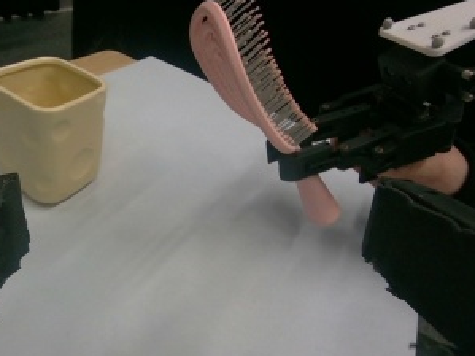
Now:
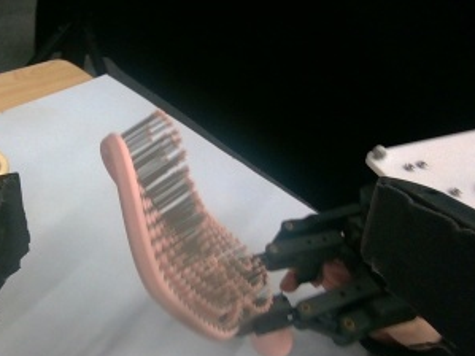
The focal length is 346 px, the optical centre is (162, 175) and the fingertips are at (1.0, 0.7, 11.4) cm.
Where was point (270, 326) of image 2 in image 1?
[317, 164]
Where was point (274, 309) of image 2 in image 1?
[323, 150]
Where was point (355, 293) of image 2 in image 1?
[382, 134]
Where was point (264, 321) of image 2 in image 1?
[312, 160]
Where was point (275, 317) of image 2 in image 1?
[320, 156]
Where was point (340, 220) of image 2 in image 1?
[367, 95]
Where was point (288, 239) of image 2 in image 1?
[326, 113]
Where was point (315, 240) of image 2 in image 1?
[348, 110]
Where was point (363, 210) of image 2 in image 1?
[384, 84]
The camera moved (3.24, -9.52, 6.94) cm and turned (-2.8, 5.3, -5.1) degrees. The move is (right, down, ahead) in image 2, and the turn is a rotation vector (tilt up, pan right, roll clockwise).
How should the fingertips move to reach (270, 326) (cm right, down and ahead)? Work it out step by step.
Match in image 1: (317, 164)
Lens distortion: small
Corrected for the turn = (317, 164) rotated by (2.8, -5.3, 5.1) degrees = (281, 160)
Shift in y = 160 - 326 = -166 px
Pixels from centre = 160 - 175 = -15 px
Depth = (focal length * move down - pixels from centre * move ahead) / shift = (346 * (-9.52) - (-15) * 6.94) / (-166) = (-3293.92 - (-104.1)) / (-166) = -3189.82 / (-166) = 19.2 cm
Right of the camera ≈ 6.1 cm
Down from the camera ≈ 8.5 cm
Offset = (right, down, depth) - fingertips = (6.1, 8.5, 19.2) - (1.0, 0.7, 11.4) = (5.1, 7.8, 7.8) cm
Would closing now pinch that exact spot? no
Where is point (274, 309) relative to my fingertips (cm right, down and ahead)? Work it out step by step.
Match in image 1: (323, 150)
Lens distortion: small
Corrected for the turn = (323, 150) rotated by (2.8, -5.3, 5.1) degrees = (288, 147)
Shift in y = 147 - 309 = -162 px
Pixels from centre = 147 - 175 = -28 px
Depth = (focal length * move down - pixels from centre * move ahead) / shift = (346 * (-9.52) - (-28) * 6.94) / (-162) = (-3293.92 - (-194.32)) / (-162) = -3099.6 / (-162) = 19.1 cm
Right of the camera = (x - centre x) * depth / focal length = (274 - 162) * 19.1 / 346 = 6.2 cm
Down from the camera = (y - centre y) * depth / focal length = (309 - 175) * 19.1 / 346 = 7.4 cm
Offset = (right, down, depth) - fingertips = (6.2, 7.4, 19.1) - (1.0, 0.7, 11.4) = (5.2, 6.7, 7.7) cm
Would closing now pinch that exact spot? no
